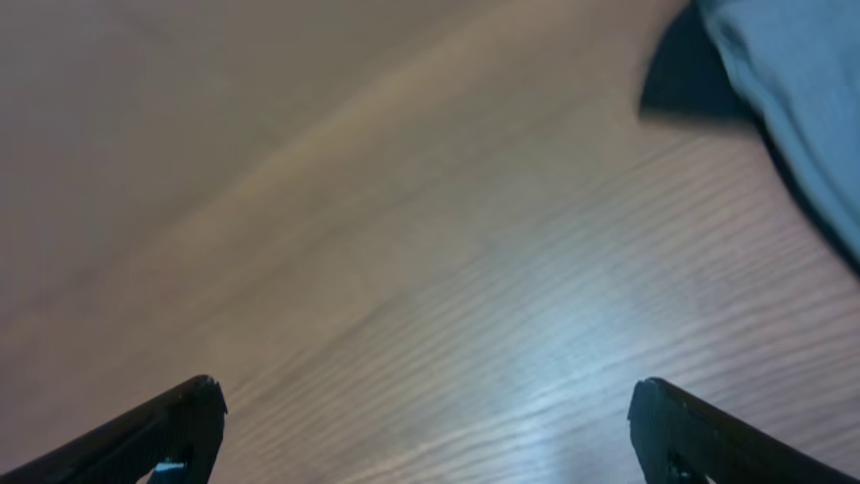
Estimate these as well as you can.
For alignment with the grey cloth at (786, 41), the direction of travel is right.
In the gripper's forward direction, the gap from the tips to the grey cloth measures twenty-three centimetres.
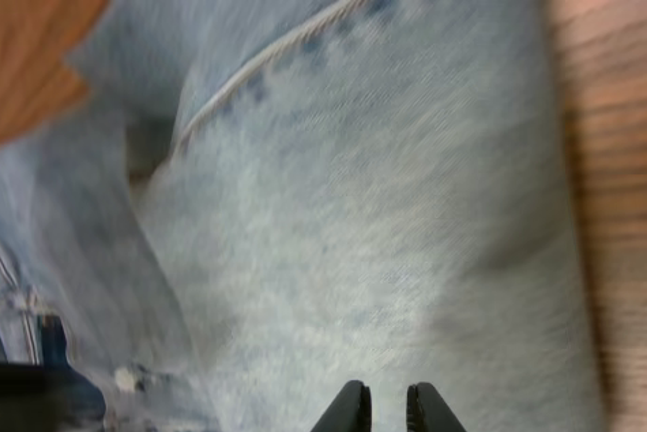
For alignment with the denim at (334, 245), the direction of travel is left.
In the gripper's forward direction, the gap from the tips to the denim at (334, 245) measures seven centimetres.
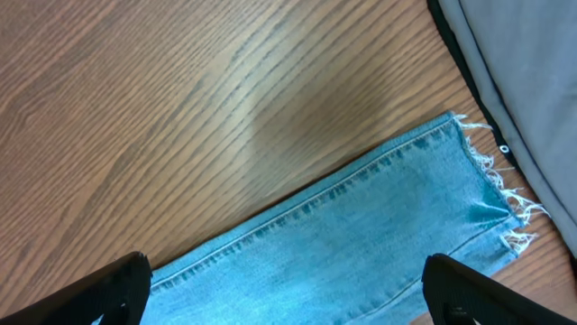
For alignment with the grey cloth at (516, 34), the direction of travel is right.
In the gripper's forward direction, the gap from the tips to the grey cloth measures eighteen centimetres.
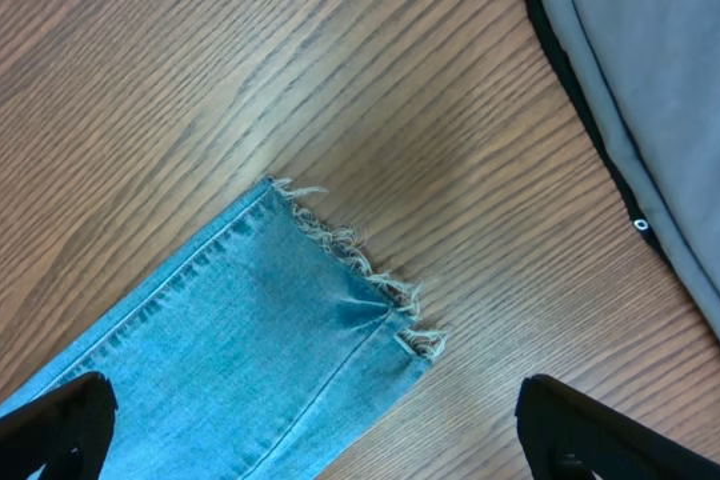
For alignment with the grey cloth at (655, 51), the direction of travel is right.
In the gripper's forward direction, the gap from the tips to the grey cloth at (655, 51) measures eighteen centimetres.
